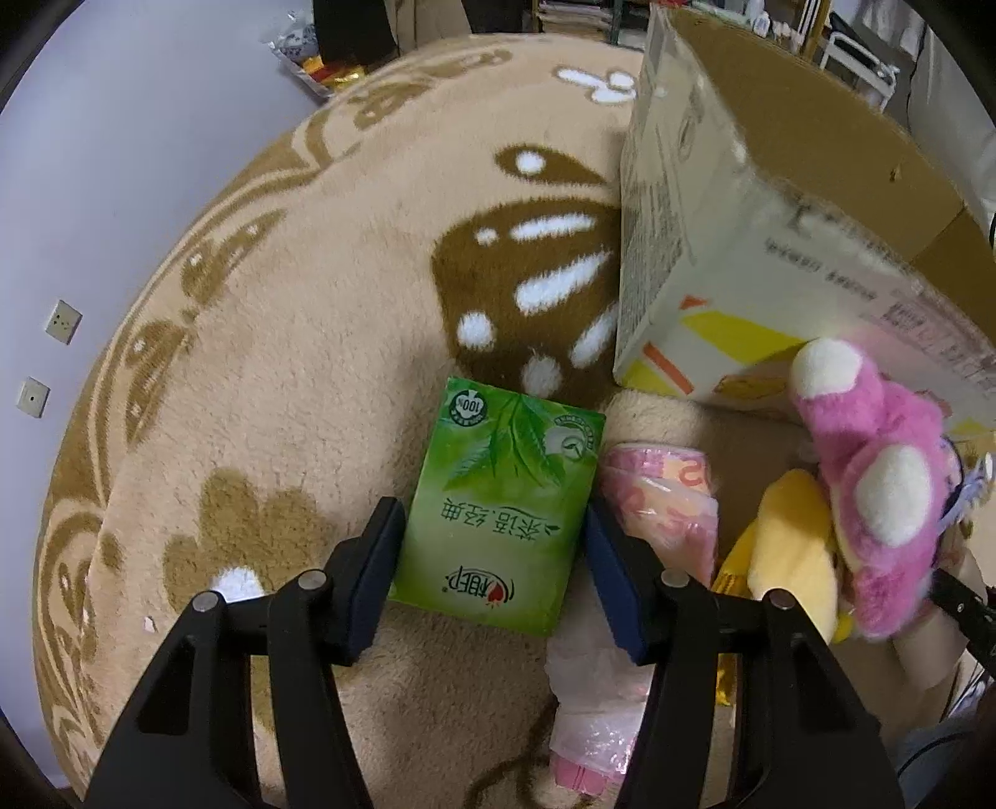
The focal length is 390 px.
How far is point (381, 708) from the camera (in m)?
0.12
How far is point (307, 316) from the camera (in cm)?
16.7
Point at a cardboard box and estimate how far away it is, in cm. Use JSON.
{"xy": [783, 217], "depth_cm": 4.7}
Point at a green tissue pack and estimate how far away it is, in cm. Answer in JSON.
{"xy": [510, 465], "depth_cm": 11.1}
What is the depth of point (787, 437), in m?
0.14
